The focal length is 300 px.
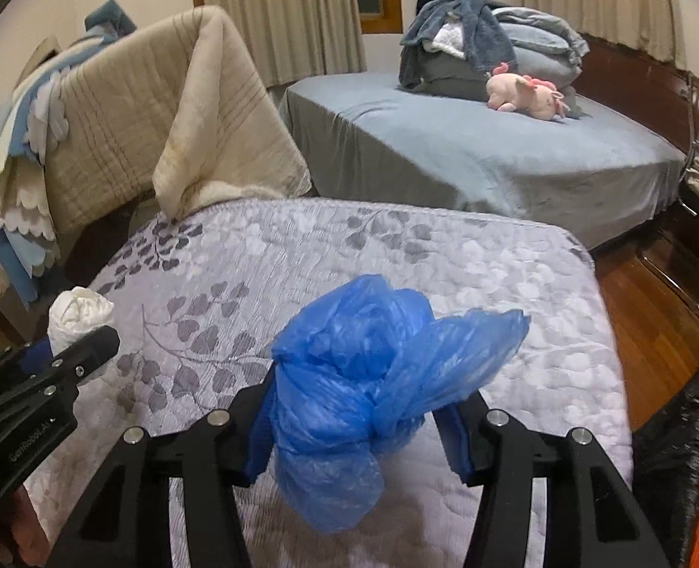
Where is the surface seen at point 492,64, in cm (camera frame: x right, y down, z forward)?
(54.0, -84.8, 82.7)

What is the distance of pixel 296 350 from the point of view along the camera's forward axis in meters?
0.100

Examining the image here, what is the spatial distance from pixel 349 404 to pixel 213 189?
383 millimetres

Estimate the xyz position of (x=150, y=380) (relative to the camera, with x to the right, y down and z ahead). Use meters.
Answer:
(-0.160, 0.076, 0.194)

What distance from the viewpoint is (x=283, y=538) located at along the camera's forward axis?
0.383 feet

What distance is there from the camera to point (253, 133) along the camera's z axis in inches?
17.24

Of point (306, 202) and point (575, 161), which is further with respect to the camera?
point (575, 161)

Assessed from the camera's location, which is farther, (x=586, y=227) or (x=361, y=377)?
(x=586, y=227)

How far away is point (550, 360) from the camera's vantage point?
0.169 meters

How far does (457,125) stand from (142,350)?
2.504 ft

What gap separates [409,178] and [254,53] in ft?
6.479

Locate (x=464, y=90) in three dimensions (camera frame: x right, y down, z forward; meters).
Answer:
(0.470, -0.808, 0.999)

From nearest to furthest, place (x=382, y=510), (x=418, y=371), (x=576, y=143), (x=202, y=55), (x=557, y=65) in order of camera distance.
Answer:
(x=418, y=371) < (x=382, y=510) < (x=202, y=55) < (x=576, y=143) < (x=557, y=65)

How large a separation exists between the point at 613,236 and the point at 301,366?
46.50 inches

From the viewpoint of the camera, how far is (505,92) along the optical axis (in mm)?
786

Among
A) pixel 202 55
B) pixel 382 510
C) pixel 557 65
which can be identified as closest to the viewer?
pixel 382 510

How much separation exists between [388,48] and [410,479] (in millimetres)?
2787

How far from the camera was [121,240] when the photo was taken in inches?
52.66

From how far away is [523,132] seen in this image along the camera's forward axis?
0.613 metres

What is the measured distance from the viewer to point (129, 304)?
0.840 feet

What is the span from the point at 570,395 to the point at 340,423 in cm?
16.4

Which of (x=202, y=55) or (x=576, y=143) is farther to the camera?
(x=576, y=143)

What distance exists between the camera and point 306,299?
238 mm
